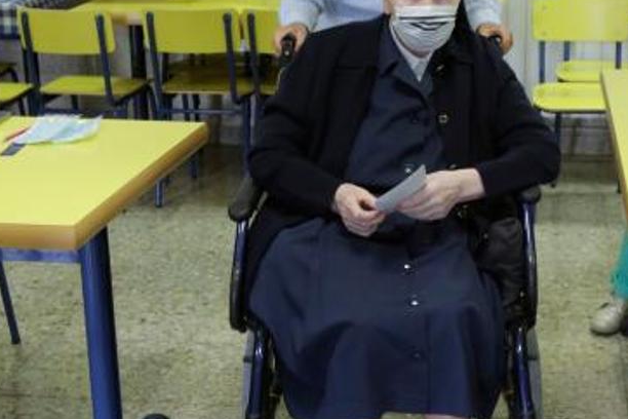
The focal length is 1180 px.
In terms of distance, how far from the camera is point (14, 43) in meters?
5.75

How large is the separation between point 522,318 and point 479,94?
49 cm

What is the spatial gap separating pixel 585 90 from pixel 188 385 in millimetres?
2143

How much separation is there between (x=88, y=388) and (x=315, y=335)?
1.23 meters

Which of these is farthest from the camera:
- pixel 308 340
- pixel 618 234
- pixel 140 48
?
pixel 140 48

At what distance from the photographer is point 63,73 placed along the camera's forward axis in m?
5.88

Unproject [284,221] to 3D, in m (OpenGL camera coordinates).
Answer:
(-0.06, -0.02, -2.35)

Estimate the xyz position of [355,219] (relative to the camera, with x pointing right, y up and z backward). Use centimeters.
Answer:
(8, -2, -219)

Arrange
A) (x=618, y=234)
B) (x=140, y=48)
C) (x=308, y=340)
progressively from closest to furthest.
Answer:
(x=308, y=340), (x=618, y=234), (x=140, y=48)

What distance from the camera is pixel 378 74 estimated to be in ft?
7.92

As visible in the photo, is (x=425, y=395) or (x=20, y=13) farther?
(x=20, y=13)

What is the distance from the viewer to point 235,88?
4615 mm

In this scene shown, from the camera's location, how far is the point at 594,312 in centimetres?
346

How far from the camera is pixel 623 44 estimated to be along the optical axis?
5.23 meters

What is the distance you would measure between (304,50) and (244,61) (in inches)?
105

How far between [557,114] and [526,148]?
218 centimetres

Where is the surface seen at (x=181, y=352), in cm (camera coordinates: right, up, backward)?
(-37, -40, -334)

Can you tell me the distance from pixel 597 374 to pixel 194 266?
4.90 ft

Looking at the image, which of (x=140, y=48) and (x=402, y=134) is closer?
(x=402, y=134)

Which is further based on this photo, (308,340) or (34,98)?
(34,98)

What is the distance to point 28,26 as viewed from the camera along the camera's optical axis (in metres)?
4.57

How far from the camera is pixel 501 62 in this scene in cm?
246

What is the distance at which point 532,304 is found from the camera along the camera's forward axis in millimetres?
2210
